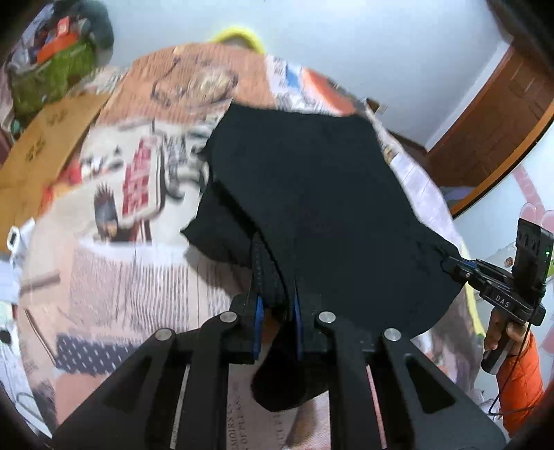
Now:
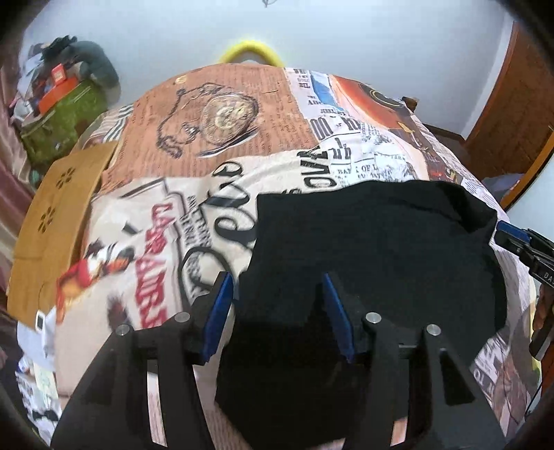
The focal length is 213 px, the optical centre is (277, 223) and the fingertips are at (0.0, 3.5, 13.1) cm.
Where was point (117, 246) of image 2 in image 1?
[108, 159]
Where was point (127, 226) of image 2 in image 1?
[118, 148]
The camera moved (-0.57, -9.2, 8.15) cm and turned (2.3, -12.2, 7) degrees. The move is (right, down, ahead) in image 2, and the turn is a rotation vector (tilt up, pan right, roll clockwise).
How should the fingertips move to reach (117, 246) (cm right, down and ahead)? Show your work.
In image 1: (108, 159)
Lens distortion: too large to triangulate
Depth ≈ 22.5 cm
Right of the camera ≈ -21.6 cm
Down from the camera ≈ 3.1 cm
Offset = (right, down, depth) - fingertips = (-21.6, 3.1, 22.5) - (0.0, 3.5, 13.1) = (-21.6, -0.4, 9.4) cm
Between the fingers? no
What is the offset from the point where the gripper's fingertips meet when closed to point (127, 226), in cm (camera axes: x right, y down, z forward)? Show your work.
In image 1: (118, 148)
Lens distortion: too large to triangulate
Depth ≈ 26.7 cm
Right of the camera ≈ -23.0 cm
Down from the camera ≈ 0.5 cm
Offset = (right, down, depth) - fingertips = (-23.0, 0.5, 26.7) - (0.0, 3.5, 13.1) = (-23.0, -3.0, 13.6) cm
Between the fingers? no
